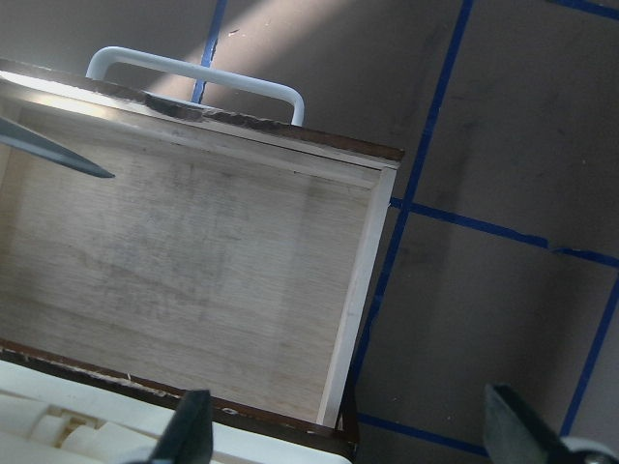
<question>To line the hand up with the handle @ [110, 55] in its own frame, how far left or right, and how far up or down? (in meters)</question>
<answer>0.162 meters left / 0.171 meters up</answer>
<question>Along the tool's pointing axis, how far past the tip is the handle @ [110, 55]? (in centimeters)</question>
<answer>About 18.8 centimeters</answer>
